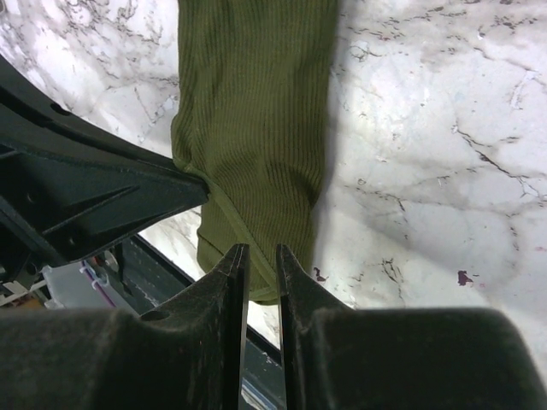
From the viewpoint of this photo, point (143, 53) is 22.4 cm away.
In camera coordinates, point (298, 102) has a depth of 14.9 cm.
The distance separating point (431, 273) and point (284, 219) is roughly 7.5 cm.
Seen from the camera, point (284, 219) lies at a depth of 17.7 cm.
